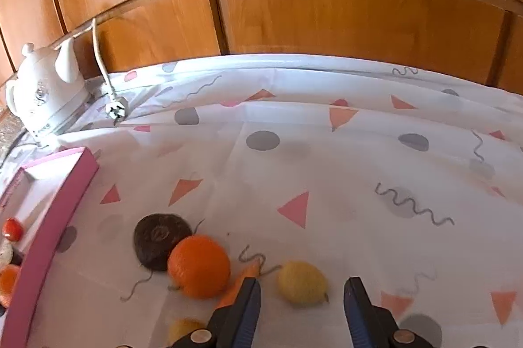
Which way should I push the dark fruit near [158, 231] to get it farther from the yellowish fruit near [301, 281]: left or right, from the camera's view?
(a) right
(b) left
Answer: b
Because of the patterned cloth near [480, 216], which side of the frame is the safe lane, right or left?
(a) left
(b) right
Answer: a
If you walked around to the far side and faced the camera, would the dark fruit near [158, 231] be on your right or left relative to the yellowish fruit near [301, 281]?
(a) left
(b) right
Answer: b
